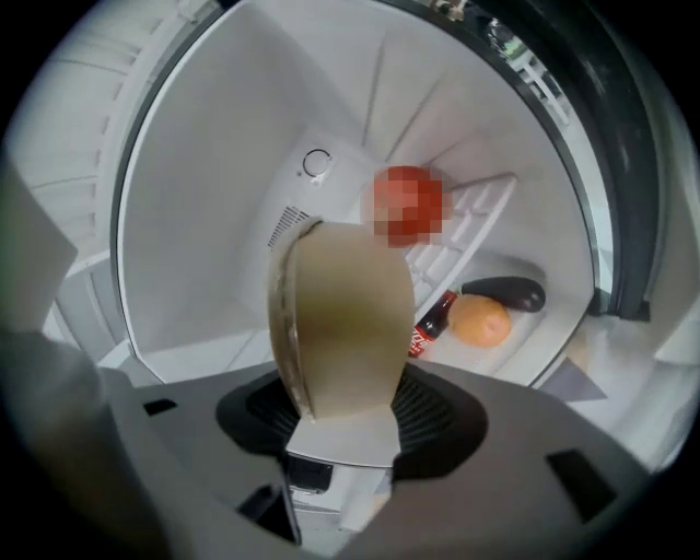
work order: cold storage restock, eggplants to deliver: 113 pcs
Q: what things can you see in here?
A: a gripper holding a pale rounded object, a pixelated red item, a white rack, a dark bottle with a red label, an eggplant and a round orange-ish item.
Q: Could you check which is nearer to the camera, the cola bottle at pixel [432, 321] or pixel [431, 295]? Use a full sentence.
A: Comparing the cola bottle at pixel [432, 321] and pixel [431, 295], the smaller distance from the camera belongs to pixel [431, 295].
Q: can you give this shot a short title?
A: gripper reaching into a white fridge
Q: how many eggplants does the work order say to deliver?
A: 113 pcs
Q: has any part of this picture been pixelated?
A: yes, the round red thing
